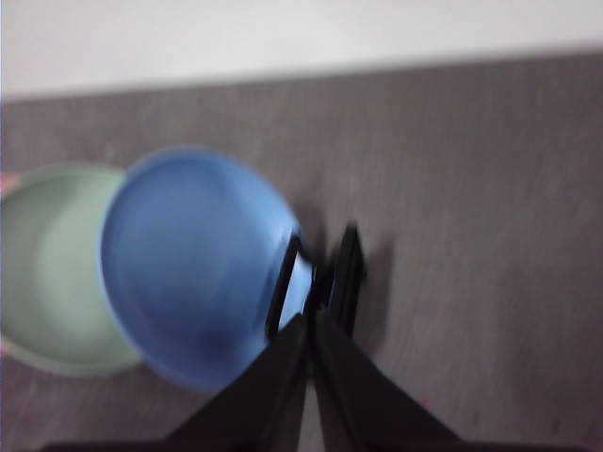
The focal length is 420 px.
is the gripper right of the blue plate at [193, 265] yes
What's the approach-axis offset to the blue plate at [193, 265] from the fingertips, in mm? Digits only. 216
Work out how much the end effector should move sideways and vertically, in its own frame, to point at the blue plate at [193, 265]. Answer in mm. left 97; down 88
